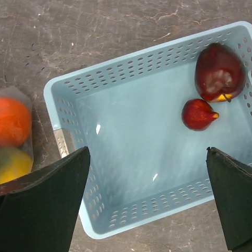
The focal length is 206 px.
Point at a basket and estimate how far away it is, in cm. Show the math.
Position in the image: (155, 48)
Edge pixels: (146, 48), (198, 204)
Size in the image = √((198 - 146)² + (204 - 48)²) = 164 px
Actual size ≈ 21.0 cm
Distance from the camera = focal length · actual size / size in the image = 206 · 21.0 / 164 = 26.4 cm
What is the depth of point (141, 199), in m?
0.328
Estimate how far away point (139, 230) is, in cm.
32.8
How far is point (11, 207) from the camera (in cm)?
6.5
